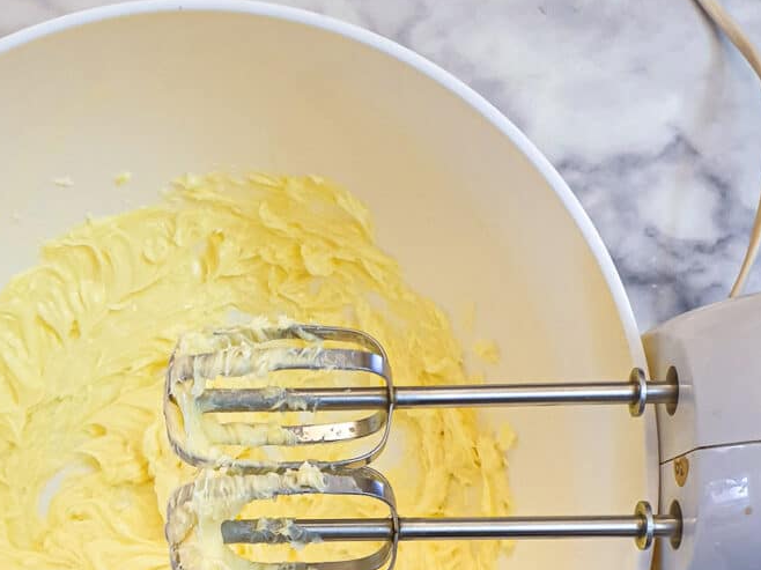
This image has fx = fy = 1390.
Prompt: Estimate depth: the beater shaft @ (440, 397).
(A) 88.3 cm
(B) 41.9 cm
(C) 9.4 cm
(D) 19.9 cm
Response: B

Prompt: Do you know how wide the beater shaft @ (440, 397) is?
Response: 0.7 cm

